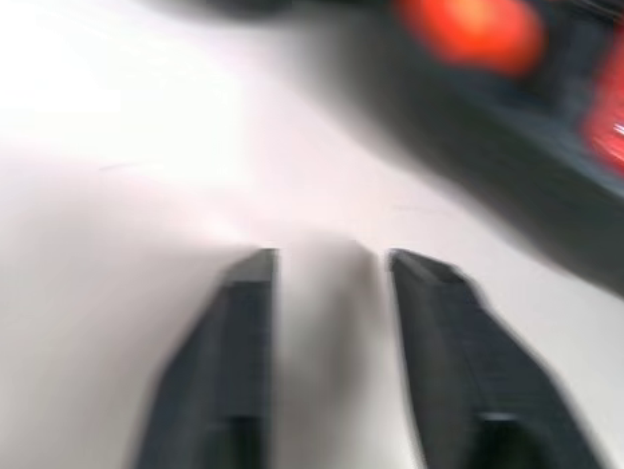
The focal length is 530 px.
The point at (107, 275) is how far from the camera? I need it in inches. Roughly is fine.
Estimated at 4 inches.
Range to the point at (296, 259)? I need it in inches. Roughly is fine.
It's 4 inches away.
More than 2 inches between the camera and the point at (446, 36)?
Yes
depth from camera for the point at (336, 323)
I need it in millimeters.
Looks like 104 millimeters.
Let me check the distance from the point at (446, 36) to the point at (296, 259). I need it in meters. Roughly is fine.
Best guess: 0.05 meters.
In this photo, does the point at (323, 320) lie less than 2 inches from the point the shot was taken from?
No
